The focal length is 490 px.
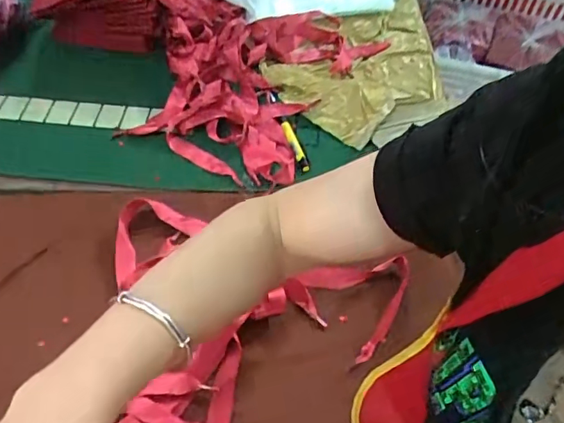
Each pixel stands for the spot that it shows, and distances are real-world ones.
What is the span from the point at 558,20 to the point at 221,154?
96.5 cm

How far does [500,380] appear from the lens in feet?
0.778

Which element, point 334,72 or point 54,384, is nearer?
point 54,384

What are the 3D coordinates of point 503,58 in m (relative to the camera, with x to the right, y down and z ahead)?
(0.513, -0.354, 1.137)

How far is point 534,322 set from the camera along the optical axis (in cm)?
22.0

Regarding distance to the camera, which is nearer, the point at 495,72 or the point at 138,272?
the point at 138,272

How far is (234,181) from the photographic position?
22.30 inches

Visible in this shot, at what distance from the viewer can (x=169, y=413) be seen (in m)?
0.426

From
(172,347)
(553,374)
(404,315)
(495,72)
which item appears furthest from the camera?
(495,72)

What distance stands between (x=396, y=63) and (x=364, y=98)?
10.9 cm

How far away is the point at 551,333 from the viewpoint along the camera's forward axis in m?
0.212

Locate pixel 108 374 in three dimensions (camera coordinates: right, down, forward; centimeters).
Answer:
(-9.3, 8.8, 26.4)

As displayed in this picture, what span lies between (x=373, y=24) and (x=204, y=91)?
0.287 metres

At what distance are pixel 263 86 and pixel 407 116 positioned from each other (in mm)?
193

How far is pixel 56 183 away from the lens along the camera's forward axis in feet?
1.872

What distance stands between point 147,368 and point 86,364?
3.2 centimetres

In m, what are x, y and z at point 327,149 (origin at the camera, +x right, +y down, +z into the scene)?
(0.056, -0.076, 0.597)

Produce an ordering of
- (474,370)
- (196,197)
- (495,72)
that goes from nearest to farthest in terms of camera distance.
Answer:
(474,370)
(196,197)
(495,72)

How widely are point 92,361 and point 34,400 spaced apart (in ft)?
0.107

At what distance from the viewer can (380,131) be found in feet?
1.979

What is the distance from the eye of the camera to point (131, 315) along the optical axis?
28.5 cm

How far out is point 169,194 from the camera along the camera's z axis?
0.558 m

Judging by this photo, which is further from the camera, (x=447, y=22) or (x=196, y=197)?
(x=447, y=22)
